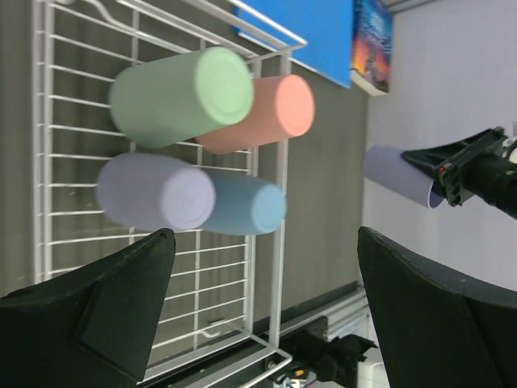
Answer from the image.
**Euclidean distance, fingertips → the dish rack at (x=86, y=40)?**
12.5 inches, roughly.

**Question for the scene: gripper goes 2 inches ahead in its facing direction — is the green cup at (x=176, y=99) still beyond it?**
Yes.

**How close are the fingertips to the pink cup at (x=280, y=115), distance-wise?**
About 7.0 inches from the pink cup at (x=280, y=115).

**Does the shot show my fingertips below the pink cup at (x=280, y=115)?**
Yes.

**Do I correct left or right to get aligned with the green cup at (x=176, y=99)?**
Confirmed: left.

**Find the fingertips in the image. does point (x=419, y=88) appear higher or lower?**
Point (x=419, y=88) is higher in the image.

